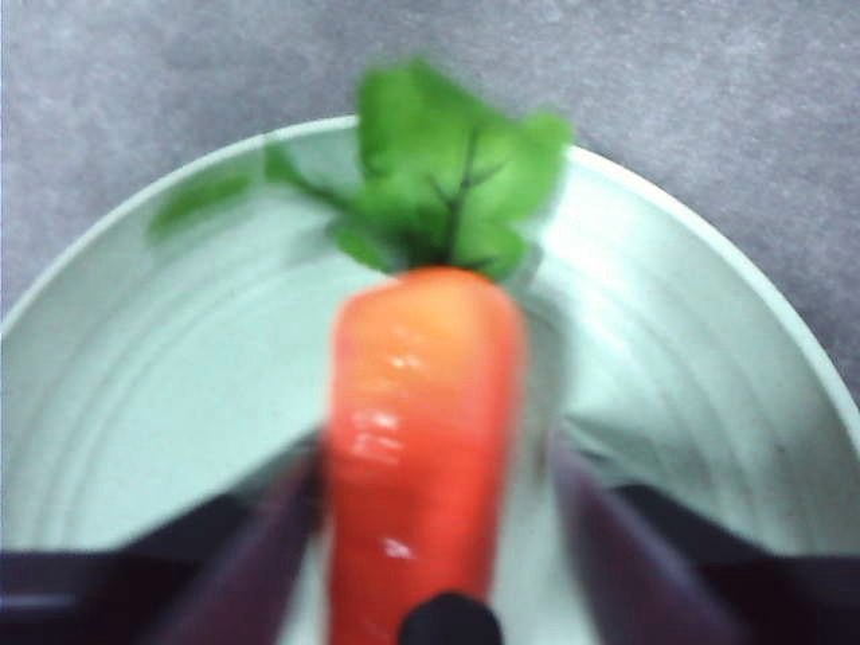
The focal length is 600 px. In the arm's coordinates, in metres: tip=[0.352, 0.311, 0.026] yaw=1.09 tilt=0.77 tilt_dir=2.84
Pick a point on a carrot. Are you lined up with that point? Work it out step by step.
Carrot: pixel (432, 341)
Where the gripper would land if it went straight down: (440, 437)
Gap right in the picture ≈ 0.003 m
Gap up in the picture ≈ 0.011 m
Picture right, in the arm's axes = (cos(yaw), sin(yaw)) = (cos(1.09), sin(1.09)) = (0.462, 0.887)
Picture up, in the arm's axes = (-sin(yaw), cos(yaw)) = (-0.887, 0.462)
Move = gap right × picture right + gap up × picture up = 0.003 × (0.462, 0.887) + 0.011 × (-0.887, 0.462) = (-0.008, 0.008) m
Target = tip + move = (0.352, 0.311) + (-0.008, 0.008) = (0.344, 0.319) m
Length of the move = √((-0.008)² + 0.008²) = 0.011 m
Lined up (within 0.02 m)? 0.011 < 0.02, so yes
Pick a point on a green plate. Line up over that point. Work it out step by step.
Green plate: pixel (165, 359)
Where the gripper would land if it went straight down: (440, 437)
Gap right in the picture ≈ -0.075 m
Gap up in the picture ≈ 0.023 m
Picture right, in the arm's axes = (cos(yaw), sin(yaw)) = (cos(1.09), sin(1.09)) = (0.462, 0.887)
Picture up, in the arm's axes = (-sin(yaw), cos(yaw)) = (-0.887, 0.462)
Move = gap right × picture right + gap up × picture up = -0.075 × (0.462, 0.887) + 0.023 × (-0.887, 0.462) = (-0.055, -0.056) m
Target = tip + move = (0.352, 0.311) + (-0.055, -0.056) = (0.297, 0.255) m
Length of the move = √((-0.055)² + (-0.056)²) = 0.078 m
Lined up to begin with (within 0.02 m)? 0.078 ≥ 0.02, so no
